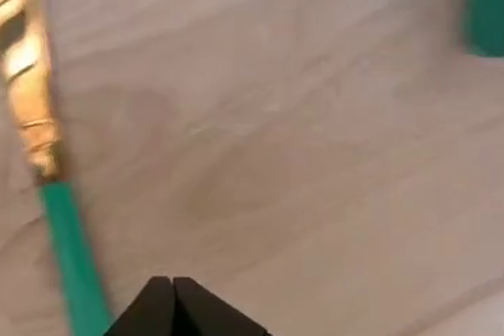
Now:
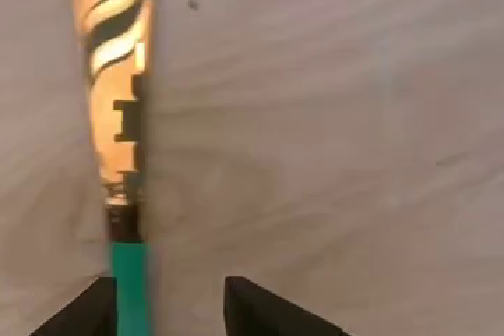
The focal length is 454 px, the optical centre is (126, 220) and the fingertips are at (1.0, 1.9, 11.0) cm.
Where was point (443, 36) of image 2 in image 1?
out of view
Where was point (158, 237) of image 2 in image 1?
[83, 175]
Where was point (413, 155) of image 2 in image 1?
[283, 63]
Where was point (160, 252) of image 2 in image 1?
[87, 188]
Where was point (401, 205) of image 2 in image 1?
[281, 109]
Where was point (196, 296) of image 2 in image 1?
[126, 221]
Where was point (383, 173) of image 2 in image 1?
[261, 83]
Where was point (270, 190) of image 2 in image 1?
[170, 115]
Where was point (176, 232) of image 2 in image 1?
[98, 167]
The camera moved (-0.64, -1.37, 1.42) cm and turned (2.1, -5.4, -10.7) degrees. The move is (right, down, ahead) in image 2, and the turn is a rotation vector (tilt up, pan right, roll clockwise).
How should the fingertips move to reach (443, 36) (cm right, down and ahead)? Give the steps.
In image 1: out of view, so can't triangulate
Depth by eye ≈ 10.0 cm
Right of the camera = (x - centre x) · depth / focal length = (443 - 126) · 10.0 / 454 = 7.0 cm
Down from the camera = (y - centre y) · depth / focal length = (36 - 220) · 10.0 / 454 = -4.1 cm
Offset = (right, down, depth) - fingertips = (7.0, -4.1, 10.0) - (1.0, 1.9, 11.0) = (6.0, -6.0, -1.0) cm
Between the fingers? no
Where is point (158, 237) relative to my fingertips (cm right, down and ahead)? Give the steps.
In image 1: (83, 175)
Lens distortion: small
With the camera's turn undone = (83, 175) rotated by (-2.1, 5.4, 10.7) degrees = (133, 189)
Shift in y = 189 - 237 = -48 px
Pixels from centre = 189 - 220 = -31 px
Depth = (focal length · move down - pixels from centre · move ahead) / shift = (454 · (-1.37) - (-31) · 1.42) / (-48) = (-621.98 - (-44.02)) / (-48) = -577.96 / (-48) = 12.0 cm
Right of the camera = (x - centre x) · depth / focal length = (158 - 126) · 12.0 / 454 = 0.8 cm
Down from the camera = (y - centre y) · depth / focal length = (237 - 220) · 12.0 / 454 = 0.4 cm
Offset = (right, down, depth) - fingertips = (0.8, 0.4, 12.0) - (1.0, 1.9, 11.0) = (-0.2, -1.5, 1.0) cm
Between the fingers? maybe
